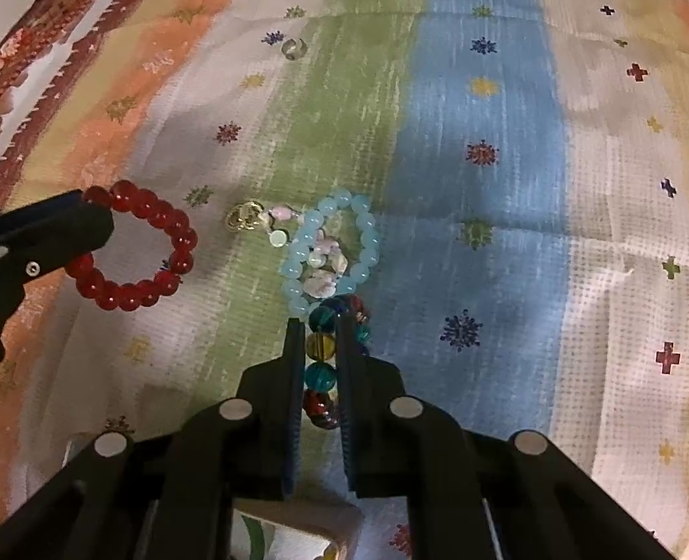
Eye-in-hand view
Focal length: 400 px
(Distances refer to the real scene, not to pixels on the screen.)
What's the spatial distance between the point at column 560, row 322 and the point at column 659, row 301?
8 cm.
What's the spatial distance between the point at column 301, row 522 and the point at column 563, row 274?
19 cm.
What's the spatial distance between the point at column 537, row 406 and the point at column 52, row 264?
23 cm.
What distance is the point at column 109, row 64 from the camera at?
37 cm.
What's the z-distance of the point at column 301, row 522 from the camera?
14 cm.
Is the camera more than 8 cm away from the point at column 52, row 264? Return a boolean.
True
